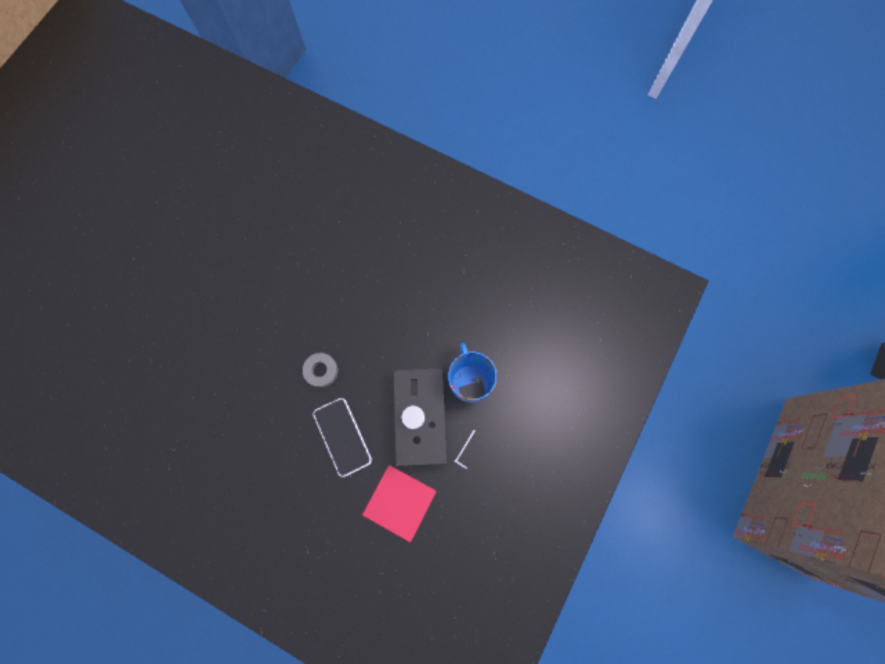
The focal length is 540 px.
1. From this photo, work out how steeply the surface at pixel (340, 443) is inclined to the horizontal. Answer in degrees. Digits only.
0
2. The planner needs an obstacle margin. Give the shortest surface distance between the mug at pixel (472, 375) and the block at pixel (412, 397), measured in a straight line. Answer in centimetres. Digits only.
1.3
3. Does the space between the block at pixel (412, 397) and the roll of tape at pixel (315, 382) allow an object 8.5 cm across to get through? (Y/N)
Y.
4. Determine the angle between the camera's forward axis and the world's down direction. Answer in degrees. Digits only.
14
